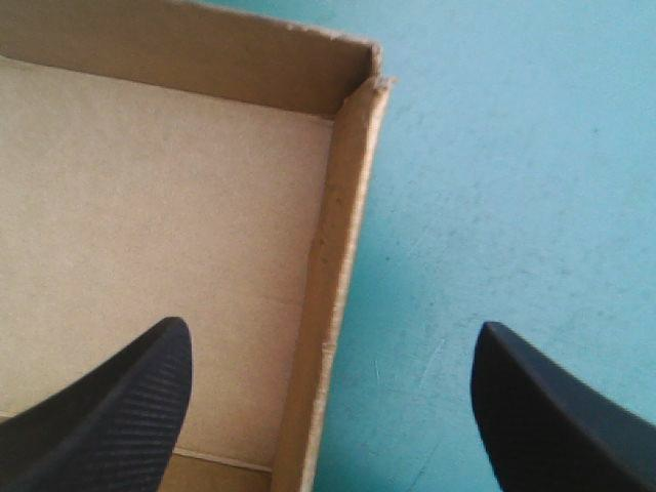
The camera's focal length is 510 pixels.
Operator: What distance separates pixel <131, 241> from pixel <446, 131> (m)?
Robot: That's roughly 0.166m.
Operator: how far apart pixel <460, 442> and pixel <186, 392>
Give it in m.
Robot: ~0.181m
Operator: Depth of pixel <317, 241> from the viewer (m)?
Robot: It's roughly 0.236m from the lens.
